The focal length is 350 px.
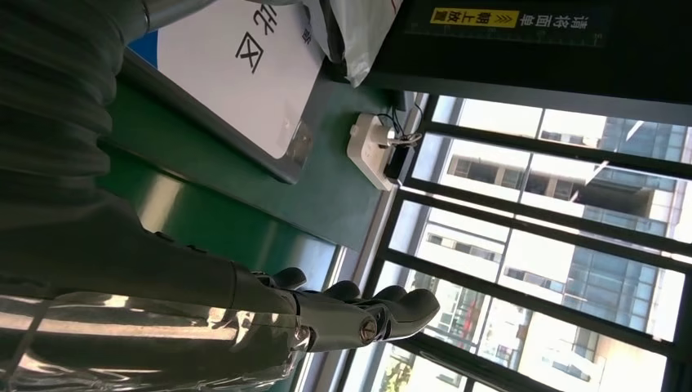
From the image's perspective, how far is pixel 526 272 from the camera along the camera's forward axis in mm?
2641

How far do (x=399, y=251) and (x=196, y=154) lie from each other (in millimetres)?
2832

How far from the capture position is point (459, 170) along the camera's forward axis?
10.050ft

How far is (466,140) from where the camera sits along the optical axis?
3084 mm

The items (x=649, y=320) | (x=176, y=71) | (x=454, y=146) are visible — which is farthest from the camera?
(x=454, y=146)

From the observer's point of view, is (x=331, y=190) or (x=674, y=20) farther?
(x=331, y=190)

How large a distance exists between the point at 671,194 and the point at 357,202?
2774 mm

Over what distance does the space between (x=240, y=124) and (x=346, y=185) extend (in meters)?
0.344

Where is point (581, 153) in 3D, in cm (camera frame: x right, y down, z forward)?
(182.4, -35.8, 269.1)

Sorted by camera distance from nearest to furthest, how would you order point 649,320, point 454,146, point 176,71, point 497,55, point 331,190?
point 176,71 → point 497,55 → point 331,190 → point 649,320 → point 454,146

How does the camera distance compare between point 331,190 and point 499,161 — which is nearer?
point 331,190

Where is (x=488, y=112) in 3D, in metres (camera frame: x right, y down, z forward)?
(1.264, -0.776, 3.090)

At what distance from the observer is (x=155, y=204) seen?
361mm

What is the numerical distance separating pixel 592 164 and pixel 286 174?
2961mm

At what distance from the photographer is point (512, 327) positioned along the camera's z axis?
8.474 ft

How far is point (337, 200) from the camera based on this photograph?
64.8 cm

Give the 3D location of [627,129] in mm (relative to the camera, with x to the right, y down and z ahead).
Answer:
(2114, -530, 2600)

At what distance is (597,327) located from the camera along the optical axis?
7.771 ft

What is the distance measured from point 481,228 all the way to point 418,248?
538 millimetres

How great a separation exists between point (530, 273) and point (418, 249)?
0.869 meters

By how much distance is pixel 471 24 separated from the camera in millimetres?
412

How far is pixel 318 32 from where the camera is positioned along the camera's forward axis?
0.404m

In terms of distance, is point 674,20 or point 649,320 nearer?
point 674,20
